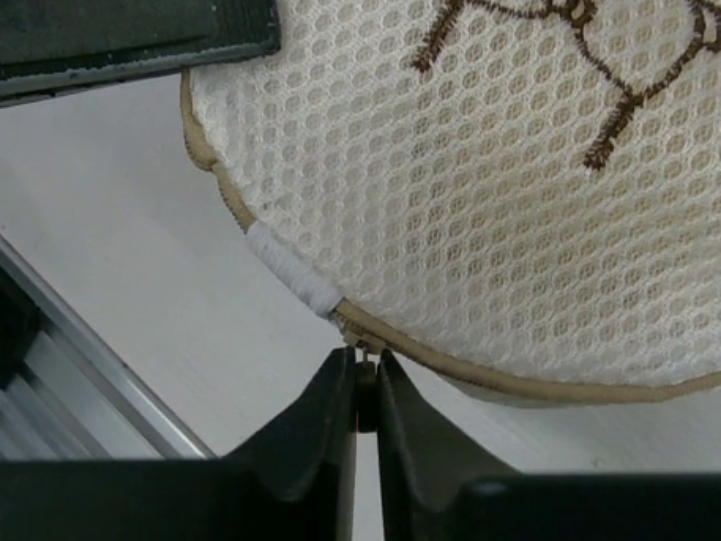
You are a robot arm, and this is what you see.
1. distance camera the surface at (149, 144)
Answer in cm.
29.9
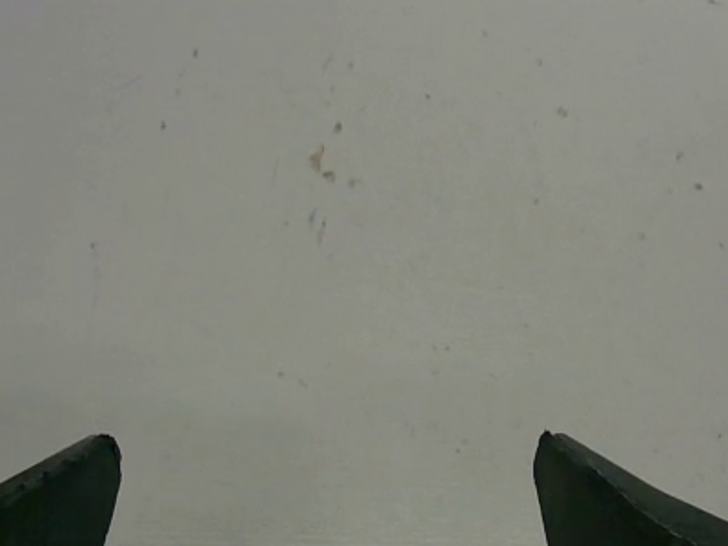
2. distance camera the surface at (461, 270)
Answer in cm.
42.5
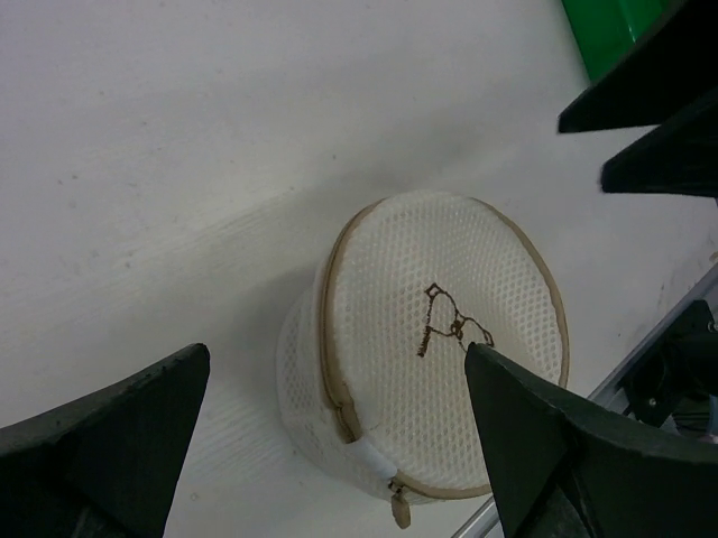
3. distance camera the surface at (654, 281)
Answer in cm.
52.5
